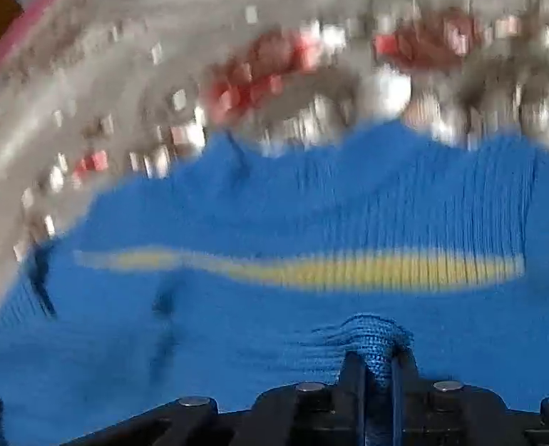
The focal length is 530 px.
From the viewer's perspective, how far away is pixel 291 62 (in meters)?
0.38

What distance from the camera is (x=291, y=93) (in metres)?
0.35

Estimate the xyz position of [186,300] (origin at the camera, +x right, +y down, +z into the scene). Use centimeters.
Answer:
(-4.3, 3.6, 25.3)

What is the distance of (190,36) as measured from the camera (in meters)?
0.49

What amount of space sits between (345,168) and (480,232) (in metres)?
0.08

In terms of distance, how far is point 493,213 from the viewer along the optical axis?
0.21 metres

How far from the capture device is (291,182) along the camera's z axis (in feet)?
0.92

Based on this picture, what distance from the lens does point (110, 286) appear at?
0.29 metres

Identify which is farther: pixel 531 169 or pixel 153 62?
pixel 153 62

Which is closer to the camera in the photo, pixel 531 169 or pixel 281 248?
pixel 531 169

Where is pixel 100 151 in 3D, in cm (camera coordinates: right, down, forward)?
(-14.9, -6.0, 43.3)

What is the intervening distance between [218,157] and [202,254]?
0.07 meters

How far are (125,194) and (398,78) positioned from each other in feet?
0.63

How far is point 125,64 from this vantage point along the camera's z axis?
1.698 ft

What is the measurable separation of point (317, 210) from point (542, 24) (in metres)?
0.19

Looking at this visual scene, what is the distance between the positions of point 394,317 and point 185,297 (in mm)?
106

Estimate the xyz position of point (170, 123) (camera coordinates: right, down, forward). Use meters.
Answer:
(-0.083, -0.077, 0.408)

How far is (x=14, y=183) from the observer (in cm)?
47.1

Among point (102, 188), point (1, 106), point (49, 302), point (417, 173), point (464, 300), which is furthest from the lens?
point (1, 106)

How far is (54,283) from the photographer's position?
1.048ft

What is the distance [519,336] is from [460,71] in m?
0.18

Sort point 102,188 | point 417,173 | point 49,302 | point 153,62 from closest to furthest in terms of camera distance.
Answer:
point 417,173 → point 49,302 → point 102,188 → point 153,62

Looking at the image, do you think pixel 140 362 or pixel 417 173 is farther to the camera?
pixel 417 173
